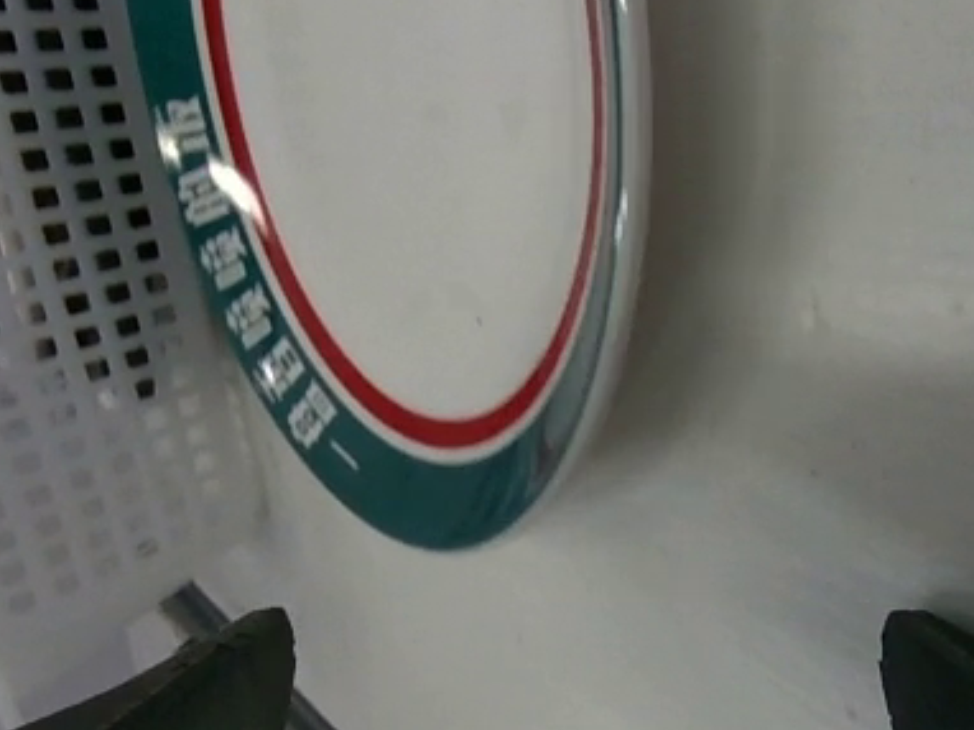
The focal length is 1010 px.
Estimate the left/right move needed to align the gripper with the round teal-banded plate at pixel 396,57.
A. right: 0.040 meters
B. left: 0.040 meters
B. left: 0.040 meters
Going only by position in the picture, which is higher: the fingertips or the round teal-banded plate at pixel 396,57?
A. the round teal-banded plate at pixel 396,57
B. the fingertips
A. the round teal-banded plate at pixel 396,57
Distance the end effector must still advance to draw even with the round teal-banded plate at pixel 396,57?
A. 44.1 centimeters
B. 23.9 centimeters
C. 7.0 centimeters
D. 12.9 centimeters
D. 12.9 centimeters
